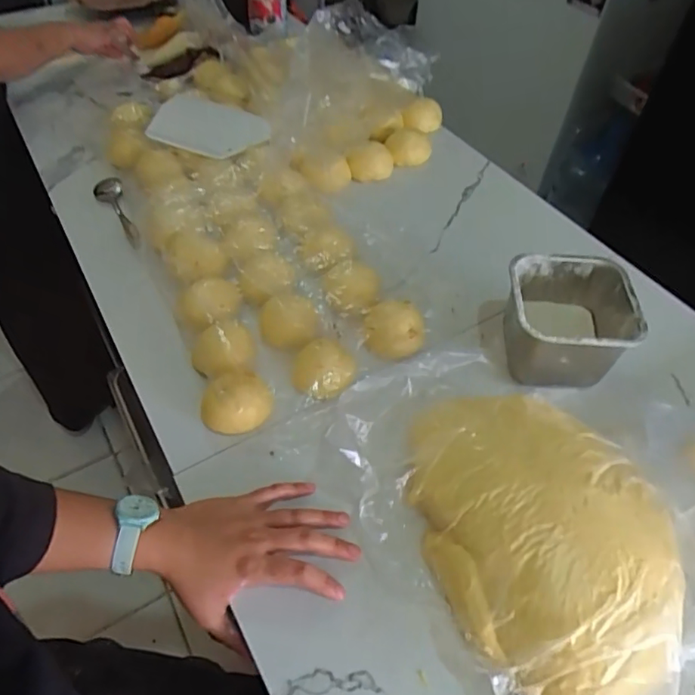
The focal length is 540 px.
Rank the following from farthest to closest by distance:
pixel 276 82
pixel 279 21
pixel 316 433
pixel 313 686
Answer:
pixel 279 21 > pixel 276 82 > pixel 316 433 > pixel 313 686

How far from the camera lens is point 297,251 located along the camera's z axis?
63.2 centimetres

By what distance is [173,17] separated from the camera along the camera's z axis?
43.02 inches

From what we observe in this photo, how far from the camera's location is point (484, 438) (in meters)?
0.452

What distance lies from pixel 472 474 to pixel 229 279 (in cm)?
33.2

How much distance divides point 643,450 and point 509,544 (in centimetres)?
16.6

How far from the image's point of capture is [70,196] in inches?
29.57

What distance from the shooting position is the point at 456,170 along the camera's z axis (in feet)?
2.542

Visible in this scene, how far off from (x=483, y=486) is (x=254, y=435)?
214 millimetres

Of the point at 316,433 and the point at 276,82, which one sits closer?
the point at 316,433

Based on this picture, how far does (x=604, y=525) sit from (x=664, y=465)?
105mm

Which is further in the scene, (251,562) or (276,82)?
(276,82)

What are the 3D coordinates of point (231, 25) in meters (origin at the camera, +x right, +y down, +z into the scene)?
(-0.217, -0.604, 1.013)

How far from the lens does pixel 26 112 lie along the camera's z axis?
2.947 ft

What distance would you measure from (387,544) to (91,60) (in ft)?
3.257

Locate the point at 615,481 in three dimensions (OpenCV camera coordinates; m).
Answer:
(0.216, 0.108, 0.435)

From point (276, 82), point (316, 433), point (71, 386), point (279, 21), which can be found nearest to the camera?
point (316, 433)

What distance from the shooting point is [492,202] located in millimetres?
713

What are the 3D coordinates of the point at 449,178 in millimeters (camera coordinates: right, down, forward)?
(146, -241, 772)

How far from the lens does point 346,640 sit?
415mm

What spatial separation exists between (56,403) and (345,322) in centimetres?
110.9

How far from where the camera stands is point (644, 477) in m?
0.449

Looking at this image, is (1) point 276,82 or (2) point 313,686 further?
(1) point 276,82
